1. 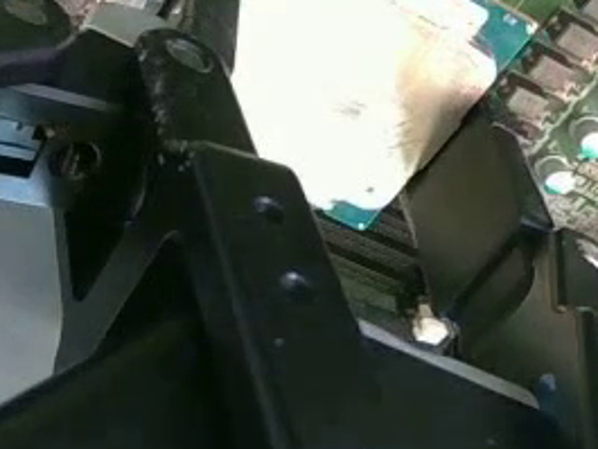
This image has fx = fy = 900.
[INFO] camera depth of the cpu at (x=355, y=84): 143 millimetres
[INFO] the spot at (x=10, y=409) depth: 66 millimetres
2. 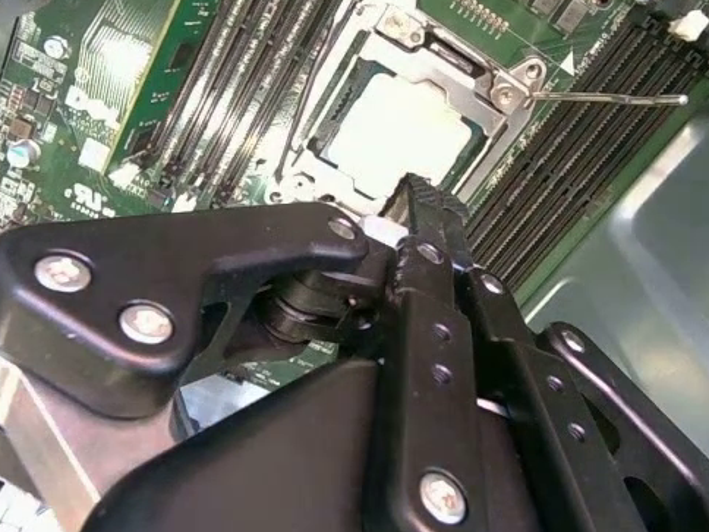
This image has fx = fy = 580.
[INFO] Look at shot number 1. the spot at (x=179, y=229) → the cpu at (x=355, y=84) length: 64 millimetres
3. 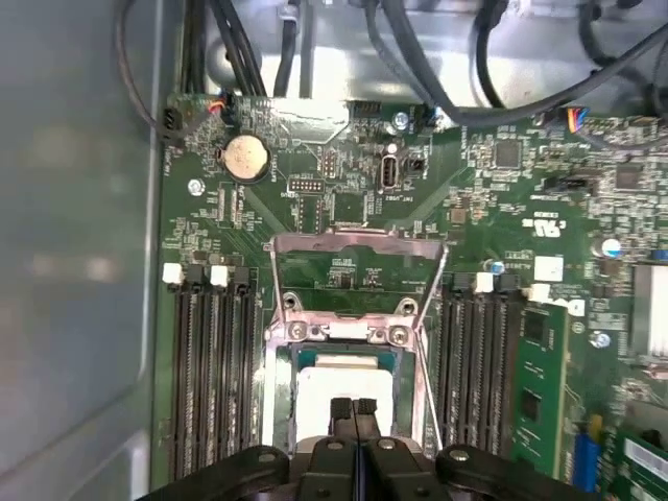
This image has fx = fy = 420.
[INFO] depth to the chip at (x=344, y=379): 188 millimetres
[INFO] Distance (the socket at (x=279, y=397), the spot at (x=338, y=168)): 111 millimetres
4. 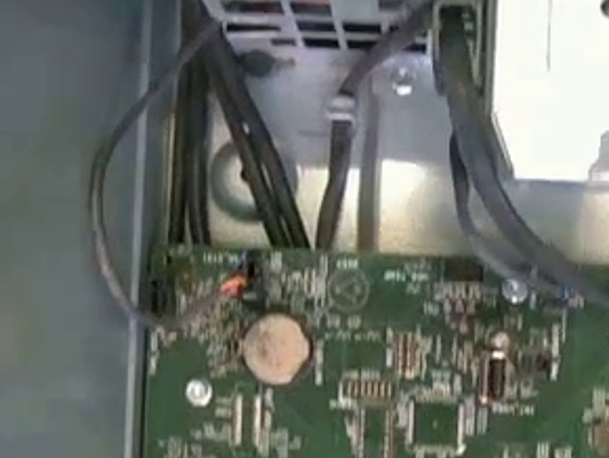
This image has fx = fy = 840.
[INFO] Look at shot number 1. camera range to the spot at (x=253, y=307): 74 millimetres
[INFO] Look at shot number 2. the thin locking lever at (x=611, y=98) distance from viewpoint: 205 millimetres
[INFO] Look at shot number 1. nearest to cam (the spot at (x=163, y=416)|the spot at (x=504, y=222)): The spot at (x=163, y=416)
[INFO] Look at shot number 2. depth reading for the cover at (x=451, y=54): 200 millimetres
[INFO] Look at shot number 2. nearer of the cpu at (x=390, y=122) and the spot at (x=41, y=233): The spot at (x=41, y=233)
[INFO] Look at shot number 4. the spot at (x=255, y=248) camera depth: 259 millimetres
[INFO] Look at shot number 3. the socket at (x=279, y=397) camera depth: 194 millimetres
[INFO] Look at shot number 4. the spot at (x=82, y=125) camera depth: 218 millimetres
